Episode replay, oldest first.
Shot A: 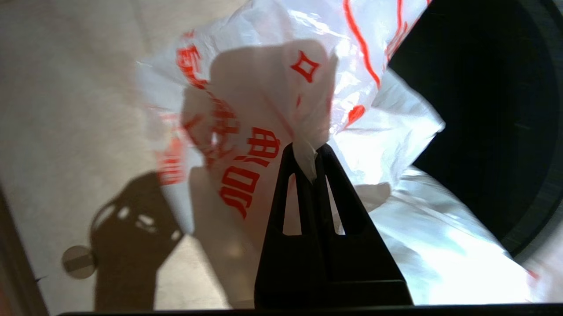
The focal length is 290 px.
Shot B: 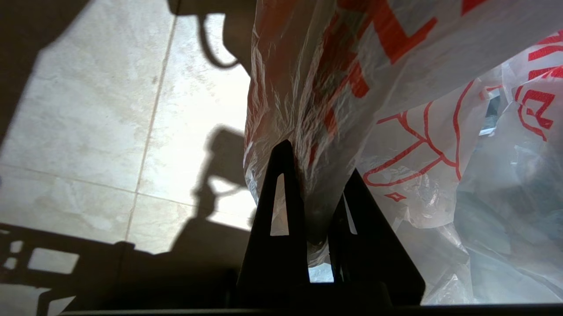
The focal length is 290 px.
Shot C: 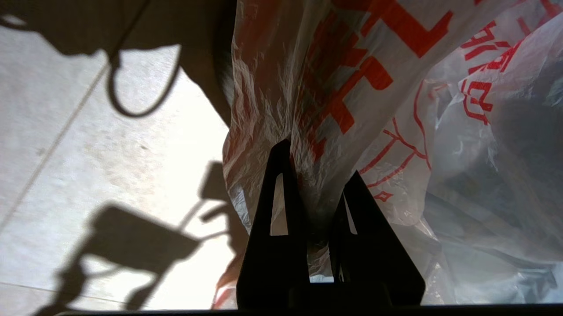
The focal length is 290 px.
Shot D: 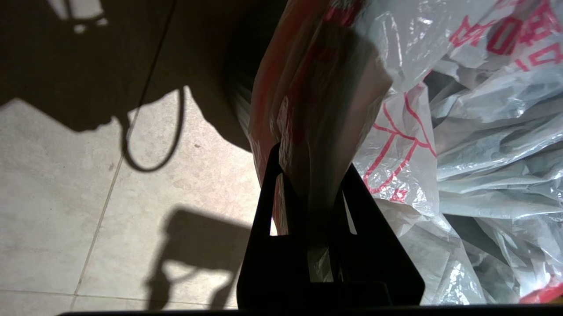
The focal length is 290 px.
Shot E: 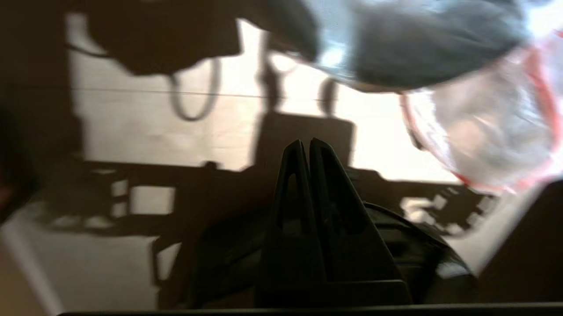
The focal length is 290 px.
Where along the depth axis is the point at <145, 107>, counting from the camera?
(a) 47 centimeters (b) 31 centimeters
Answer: a
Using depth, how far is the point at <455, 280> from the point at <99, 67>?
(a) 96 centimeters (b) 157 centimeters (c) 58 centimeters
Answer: c
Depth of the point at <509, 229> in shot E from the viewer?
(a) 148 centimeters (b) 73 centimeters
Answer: b
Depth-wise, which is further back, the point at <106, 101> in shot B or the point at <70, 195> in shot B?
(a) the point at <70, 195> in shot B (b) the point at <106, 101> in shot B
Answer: a
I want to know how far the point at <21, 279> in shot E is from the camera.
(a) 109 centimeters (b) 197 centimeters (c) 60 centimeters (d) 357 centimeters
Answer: c
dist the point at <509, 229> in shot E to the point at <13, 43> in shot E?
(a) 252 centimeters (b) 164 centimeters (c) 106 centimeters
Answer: c
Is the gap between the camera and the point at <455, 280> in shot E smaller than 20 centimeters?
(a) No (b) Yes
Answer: a
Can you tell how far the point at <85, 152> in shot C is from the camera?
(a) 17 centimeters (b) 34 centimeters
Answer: b
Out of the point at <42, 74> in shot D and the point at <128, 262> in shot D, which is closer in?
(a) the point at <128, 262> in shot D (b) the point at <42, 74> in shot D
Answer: b
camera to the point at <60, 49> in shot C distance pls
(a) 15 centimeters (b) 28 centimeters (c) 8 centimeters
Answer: b
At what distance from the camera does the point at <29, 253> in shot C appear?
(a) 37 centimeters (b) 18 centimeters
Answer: a
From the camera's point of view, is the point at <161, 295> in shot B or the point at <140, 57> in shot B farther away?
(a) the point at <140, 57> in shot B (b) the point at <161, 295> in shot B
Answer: b
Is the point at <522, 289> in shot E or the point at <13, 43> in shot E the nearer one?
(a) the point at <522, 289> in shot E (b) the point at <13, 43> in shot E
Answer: b
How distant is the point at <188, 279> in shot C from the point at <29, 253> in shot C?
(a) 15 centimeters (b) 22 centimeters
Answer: b
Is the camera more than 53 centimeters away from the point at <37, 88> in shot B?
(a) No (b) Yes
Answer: a
